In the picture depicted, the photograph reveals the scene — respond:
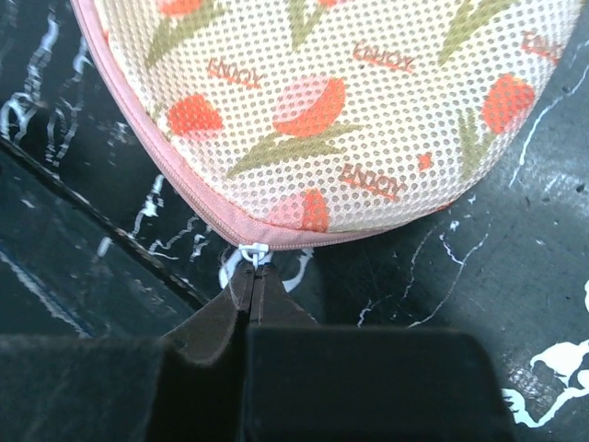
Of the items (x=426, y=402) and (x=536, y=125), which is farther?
(x=536, y=125)

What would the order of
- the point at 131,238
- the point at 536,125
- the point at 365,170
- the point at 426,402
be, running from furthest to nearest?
the point at 131,238
the point at 536,125
the point at 365,170
the point at 426,402

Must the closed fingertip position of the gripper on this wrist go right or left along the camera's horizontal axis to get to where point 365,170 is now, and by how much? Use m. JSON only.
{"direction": "right", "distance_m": 0.039}

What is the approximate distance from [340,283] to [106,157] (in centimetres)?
16.4

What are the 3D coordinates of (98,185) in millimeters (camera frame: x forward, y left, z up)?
(247, 124, 22)

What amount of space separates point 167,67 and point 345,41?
2.67 inches

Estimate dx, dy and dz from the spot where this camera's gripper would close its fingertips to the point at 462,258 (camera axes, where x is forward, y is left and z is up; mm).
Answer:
(31, -89, 3)

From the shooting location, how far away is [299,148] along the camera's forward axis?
142mm

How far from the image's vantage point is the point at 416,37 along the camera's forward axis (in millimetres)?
147

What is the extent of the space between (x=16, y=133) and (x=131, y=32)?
0.186 m

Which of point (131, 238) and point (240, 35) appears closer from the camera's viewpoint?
point (240, 35)

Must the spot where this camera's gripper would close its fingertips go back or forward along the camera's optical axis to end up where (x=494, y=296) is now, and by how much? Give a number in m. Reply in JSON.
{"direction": "forward", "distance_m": 0.027}

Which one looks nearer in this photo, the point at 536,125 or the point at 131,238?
the point at 536,125

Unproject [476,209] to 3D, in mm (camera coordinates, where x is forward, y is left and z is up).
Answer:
(178, -79, 5)

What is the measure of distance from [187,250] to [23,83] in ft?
0.574

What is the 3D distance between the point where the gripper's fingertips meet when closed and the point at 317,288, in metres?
0.061

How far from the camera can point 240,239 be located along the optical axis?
0.141 meters

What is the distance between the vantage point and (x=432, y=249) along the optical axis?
18.4cm

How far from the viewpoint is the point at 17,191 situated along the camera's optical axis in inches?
10.86

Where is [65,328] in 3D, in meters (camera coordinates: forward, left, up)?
(0.257, 0.152, -0.071)

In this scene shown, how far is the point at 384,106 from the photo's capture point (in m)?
0.144

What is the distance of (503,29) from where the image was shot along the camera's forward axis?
0.141 m

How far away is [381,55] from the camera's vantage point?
148 mm

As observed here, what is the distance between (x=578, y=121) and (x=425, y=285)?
0.091m

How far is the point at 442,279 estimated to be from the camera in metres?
0.183

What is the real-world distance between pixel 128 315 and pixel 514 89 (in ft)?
0.764

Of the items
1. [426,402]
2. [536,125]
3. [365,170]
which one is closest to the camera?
[426,402]
